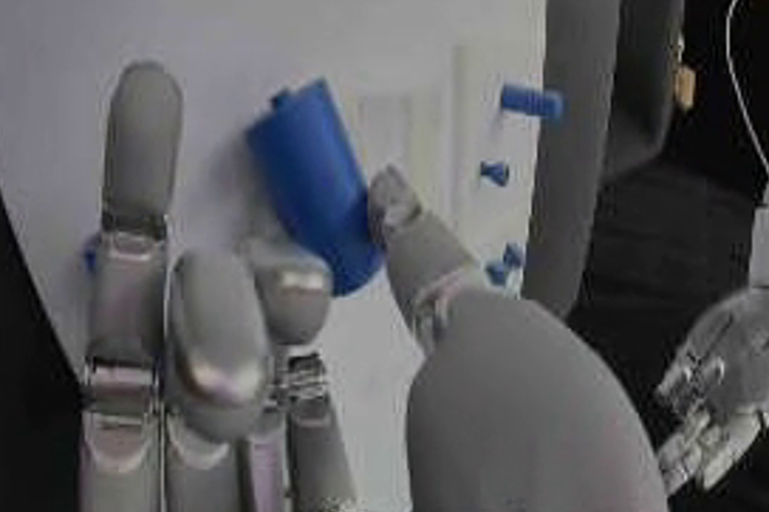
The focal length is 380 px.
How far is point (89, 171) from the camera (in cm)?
9.8
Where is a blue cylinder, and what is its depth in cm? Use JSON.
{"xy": [315, 188], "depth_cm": 12.3}
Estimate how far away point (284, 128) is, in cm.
11.6
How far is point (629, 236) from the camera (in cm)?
165.1
